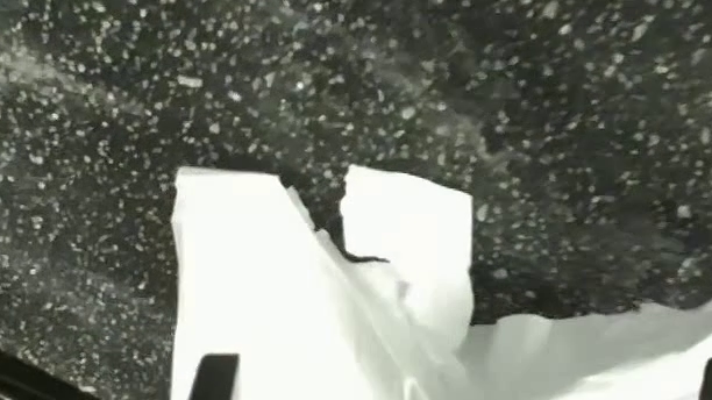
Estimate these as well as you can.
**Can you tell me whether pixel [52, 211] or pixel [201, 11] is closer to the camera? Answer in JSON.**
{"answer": "pixel [201, 11]"}

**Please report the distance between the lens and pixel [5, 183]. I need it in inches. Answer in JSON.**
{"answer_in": 10.3}

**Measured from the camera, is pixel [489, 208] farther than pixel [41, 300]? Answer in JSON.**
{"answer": false}

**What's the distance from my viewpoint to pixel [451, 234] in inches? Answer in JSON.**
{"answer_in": 9.6}

